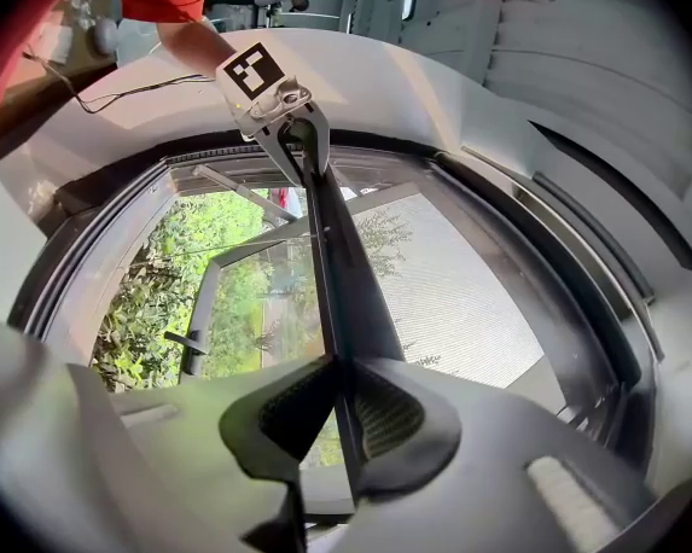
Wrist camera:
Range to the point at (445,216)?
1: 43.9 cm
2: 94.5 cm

1

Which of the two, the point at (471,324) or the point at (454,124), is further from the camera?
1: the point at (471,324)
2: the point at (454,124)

2

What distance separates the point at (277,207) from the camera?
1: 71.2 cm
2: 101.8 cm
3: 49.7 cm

3

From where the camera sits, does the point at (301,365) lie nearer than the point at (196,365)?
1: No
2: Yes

2

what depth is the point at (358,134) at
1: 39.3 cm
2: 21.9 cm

1

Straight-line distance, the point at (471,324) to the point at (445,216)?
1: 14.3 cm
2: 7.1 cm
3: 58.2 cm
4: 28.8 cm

4

